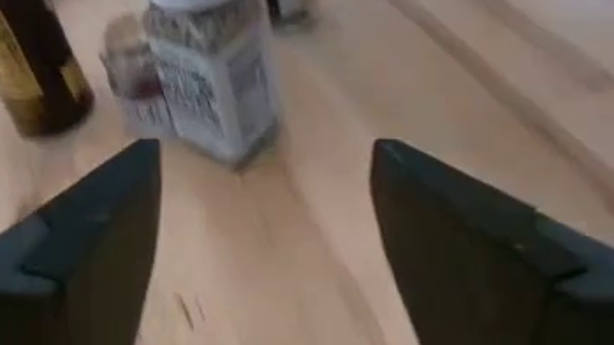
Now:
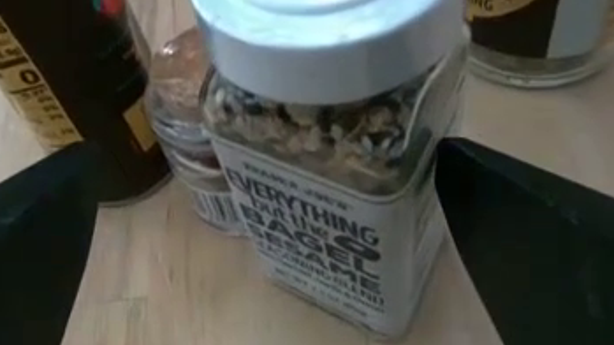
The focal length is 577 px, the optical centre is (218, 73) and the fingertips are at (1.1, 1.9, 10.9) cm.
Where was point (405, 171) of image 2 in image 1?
[221, 39]
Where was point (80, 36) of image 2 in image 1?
[39, 21]
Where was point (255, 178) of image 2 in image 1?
[165, 60]
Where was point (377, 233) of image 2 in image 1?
[209, 78]
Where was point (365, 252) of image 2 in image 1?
[208, 94]
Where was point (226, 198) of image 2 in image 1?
[142, 107]
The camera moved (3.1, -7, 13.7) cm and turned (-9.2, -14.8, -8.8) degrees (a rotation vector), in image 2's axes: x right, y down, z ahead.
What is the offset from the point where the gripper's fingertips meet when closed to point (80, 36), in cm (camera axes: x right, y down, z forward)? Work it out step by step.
Same point in image 1: (39, 21)
Lens distortion: small
Without the rotation = (39, 21) rotated by (9.2, 14.8, 8.8) degrees = (207, -86)
Shift in x = 207 - 80 = 127 px
Pixels from centre = 207 - 218 = -11 px
Depth = (focal length · move right - pixels from centre · move ahead) / shift = (577 · 3.1 - (-11) · 13.7) / 127 = (1788.7 - (-150.7)) / 127 = 1939.4 / 127 = 15.3 cm
Right of the camera = (x - centre x) · depth / focal length = (80 - 218) · 15.3 / 577 = -3.7 cm
Down from the camera = (y - centre y) · depth / focal length = (36 - 73) · 15.3 / 577 = -1.0 cm
Offset = (right, down, depth) - fingertips = (-3.7, -1.0, 15.3) - (1.1, 1.9, 10.9) = (-4.8, -2.9, 4.4) cm
Would the fingertips close on that exact spot? no
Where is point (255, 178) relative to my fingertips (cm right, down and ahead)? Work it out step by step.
Same point in image 1: (165, 60)
Lens distortion: small
Without the rotation = (165, 60) rotated by (9.2, 14.8, 8.8) degrees = (325, -31)
Shift in y = -31 - 178 = -209 px
Pixels from centre = -31 - 73 = -104 px
Depth = (focal length · move down - pixels from centre · move ahead) / shift = (577 · (-7) - (-104) · 13.7) / (-209) = (-4039 - (-1424.8)) / (-209) = -2614.2 / (-209) = 12.5 cm
Right of the camera = (x - centre x) · depth / focal length = (255 - 218) · 12.5 / 577 = 0.8 cm
Down from the camera = (y - centre y) · depth / focal length = (178 - 73) · 12.5 / 577 = 2.3 cm
Offset = (right, down, depth) - fingertips = (0.8, 2.3, 12.5) - (1.1, 1.9, 10.9) = (-0.3, 0.4, 1.6) cm
Would the fingertips close on that exact spot? maybe
